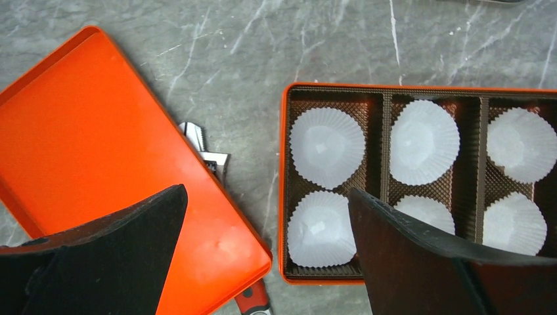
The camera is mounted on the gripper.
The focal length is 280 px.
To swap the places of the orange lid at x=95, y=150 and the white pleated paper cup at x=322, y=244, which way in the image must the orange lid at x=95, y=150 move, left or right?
right
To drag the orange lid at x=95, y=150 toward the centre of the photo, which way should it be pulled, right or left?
right
